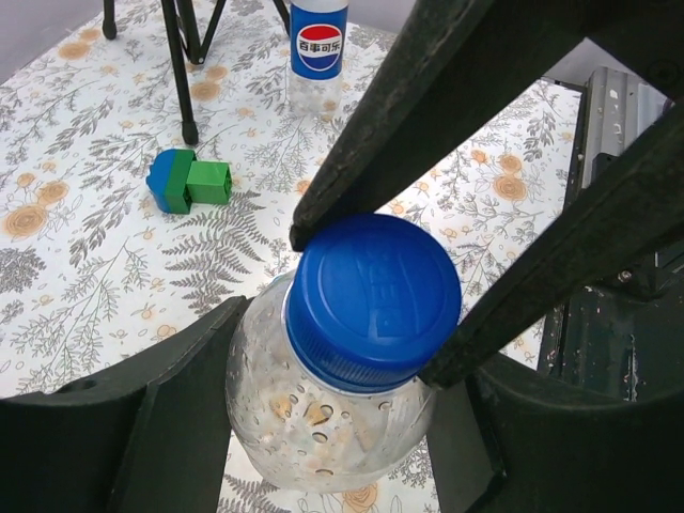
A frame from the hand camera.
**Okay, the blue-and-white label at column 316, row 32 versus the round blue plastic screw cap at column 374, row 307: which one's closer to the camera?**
the round blue plastic screw cap

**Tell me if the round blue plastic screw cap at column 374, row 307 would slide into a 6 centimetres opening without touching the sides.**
yes

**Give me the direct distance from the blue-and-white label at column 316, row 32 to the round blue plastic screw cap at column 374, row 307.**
42.9 centimetres

